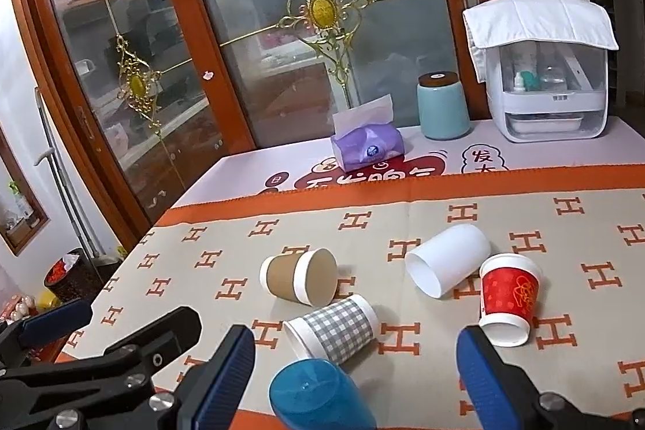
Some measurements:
<question>Panning a tight window horizontally from the brown paper cup located at (301, 278) toward the red cup located at (510, 278): is that a pan to the right or left?
Options: right | left</question>
<answer>right</answer>
<question>To push the blue plastic cup located at (317, 400) closer to the white cup located at (445, 259), which way in the camera image should the gripper shove it, right or left?
Options: right | left</question>
<answer>right</answer>
<question>If a sheet slid horizontally across the camera's lens and covered the red cup located at (510, 278) before the blue plastic cup located at (317, 400), which side did it come in from, right or left?
Options: left | right</question>
<answer>right</answer>
<question>Would the white cup located at (445, 259) take up more of the picture if it were relocated to the blue plastic cup located at (317, 400)'s position?
Options: no | yes</question>
<answer>yes</answer>
<question>Which direction, left or right, would you tug the white cup located at (445, 259) to get it nearer the middle of the image?
Options: right | left</question>
<answer>left</answer>
